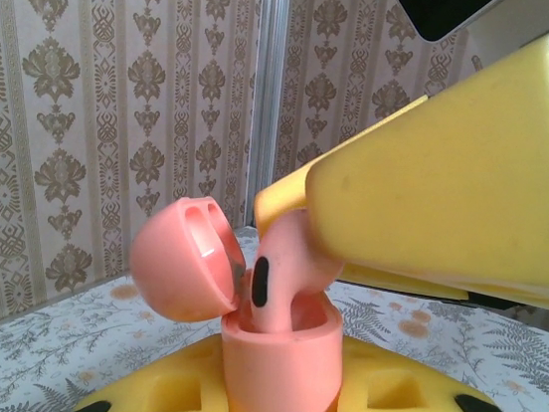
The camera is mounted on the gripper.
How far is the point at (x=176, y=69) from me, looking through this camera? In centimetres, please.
approx. 63.2 centimetres
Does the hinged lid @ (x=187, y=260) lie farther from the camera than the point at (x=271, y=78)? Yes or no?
no
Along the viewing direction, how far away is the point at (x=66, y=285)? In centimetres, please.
approx. 56.1 centimetres
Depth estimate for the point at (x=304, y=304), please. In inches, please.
approx. 2.8 inches
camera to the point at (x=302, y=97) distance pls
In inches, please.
approx. 30.9 inches
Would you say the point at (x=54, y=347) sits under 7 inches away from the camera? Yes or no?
no
